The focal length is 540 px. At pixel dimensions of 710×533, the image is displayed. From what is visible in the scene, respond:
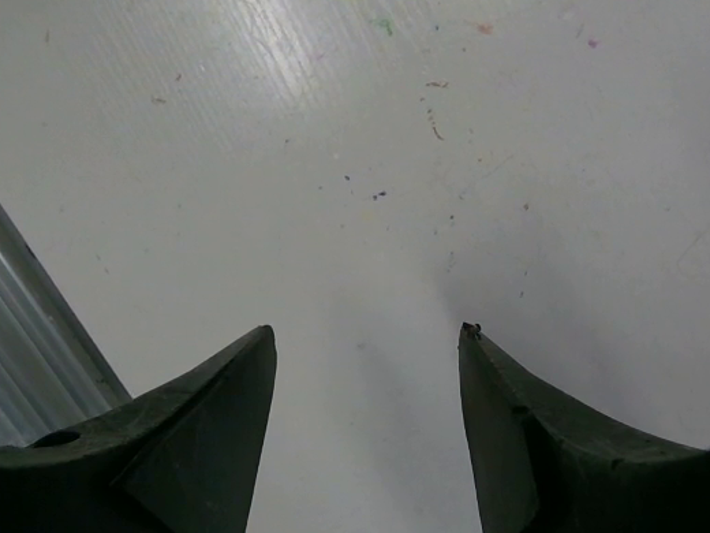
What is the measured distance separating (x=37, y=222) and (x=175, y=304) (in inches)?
3.24

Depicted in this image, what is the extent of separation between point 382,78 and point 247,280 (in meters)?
0.115

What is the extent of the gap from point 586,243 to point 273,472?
0.205 m

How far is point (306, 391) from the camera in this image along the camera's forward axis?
0.278m

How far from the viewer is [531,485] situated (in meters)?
0.073

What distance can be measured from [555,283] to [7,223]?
0.276 meters

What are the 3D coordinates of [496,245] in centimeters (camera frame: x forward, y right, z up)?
(23.3, 6.2, 0.9)

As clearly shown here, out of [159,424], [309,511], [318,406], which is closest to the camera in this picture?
[159,424]

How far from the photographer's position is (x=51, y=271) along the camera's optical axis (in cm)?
28.9

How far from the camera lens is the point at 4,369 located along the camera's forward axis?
31.6cm

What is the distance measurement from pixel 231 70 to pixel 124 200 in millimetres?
85

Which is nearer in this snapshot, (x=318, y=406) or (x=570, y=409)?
(x=570, y=409)

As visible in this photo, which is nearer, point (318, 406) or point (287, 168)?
point (287, 168)

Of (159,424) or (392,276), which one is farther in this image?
(392,276)

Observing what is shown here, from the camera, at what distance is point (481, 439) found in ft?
0.366

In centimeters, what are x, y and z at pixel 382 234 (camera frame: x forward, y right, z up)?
(24.3, 1.3, 1.4)

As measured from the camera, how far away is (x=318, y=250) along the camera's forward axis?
0.829 ft

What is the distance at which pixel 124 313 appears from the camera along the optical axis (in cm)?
28.8

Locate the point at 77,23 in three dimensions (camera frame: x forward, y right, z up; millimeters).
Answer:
(245, -124, 108)

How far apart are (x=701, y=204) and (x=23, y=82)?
12.05 inches

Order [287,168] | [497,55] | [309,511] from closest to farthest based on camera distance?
[497,55], [287,168], [309,511]

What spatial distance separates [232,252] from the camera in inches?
10.35

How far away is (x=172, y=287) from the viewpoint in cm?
27.7
